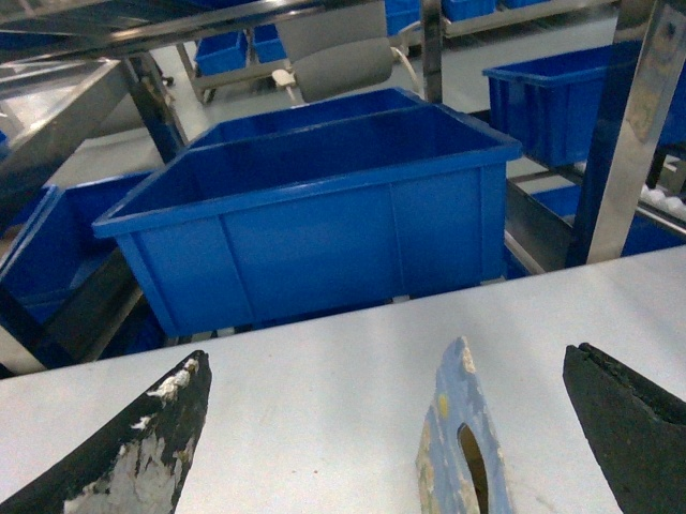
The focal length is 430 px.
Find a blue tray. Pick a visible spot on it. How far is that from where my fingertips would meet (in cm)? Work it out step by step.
Where the fingertips would meet: at (392, 364), depth ≈ 10.0 cm
Blue tray: at (372, 208), depth ≈ 47.0 cm
Ahead = object depth - fingertip depth = 47.0 - 10.0 = 37.0 cm
Right of the fingertips ≈ 1.1 cm
Down from the fingertips ≈ -8.6 cm
Straight-line distance = √(ahead² + right² + down²) = √(37.0² + 1.1² + (-8.6)²) = 38.0 cm
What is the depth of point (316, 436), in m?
0.363
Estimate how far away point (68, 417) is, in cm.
41.4
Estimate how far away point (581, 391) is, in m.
0.095
